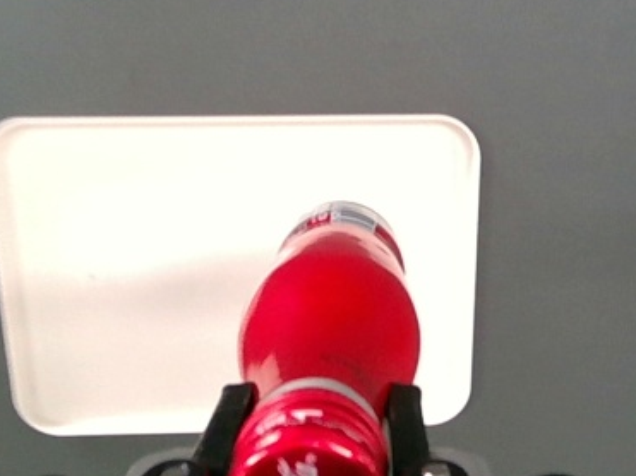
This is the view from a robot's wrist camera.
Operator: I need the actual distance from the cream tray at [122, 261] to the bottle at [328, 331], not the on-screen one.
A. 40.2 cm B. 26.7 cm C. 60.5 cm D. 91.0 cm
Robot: A
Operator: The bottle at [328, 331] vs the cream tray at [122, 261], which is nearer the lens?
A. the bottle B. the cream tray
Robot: A
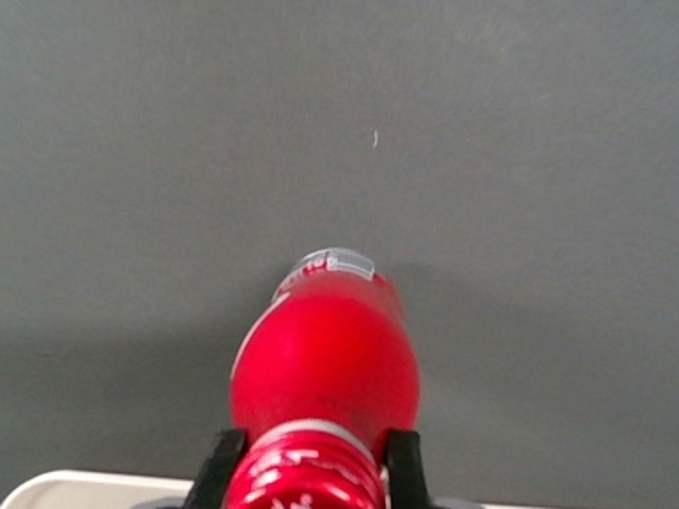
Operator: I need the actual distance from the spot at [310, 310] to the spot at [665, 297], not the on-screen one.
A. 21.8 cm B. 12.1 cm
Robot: A
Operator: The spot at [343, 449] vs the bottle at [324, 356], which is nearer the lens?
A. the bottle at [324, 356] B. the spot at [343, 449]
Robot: B
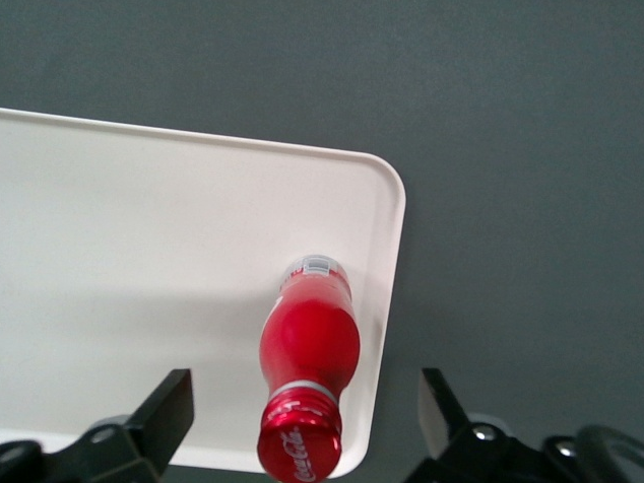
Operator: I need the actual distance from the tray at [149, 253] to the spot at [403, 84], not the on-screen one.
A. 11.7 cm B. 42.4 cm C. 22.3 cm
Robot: C
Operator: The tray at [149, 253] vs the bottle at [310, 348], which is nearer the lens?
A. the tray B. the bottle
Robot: B
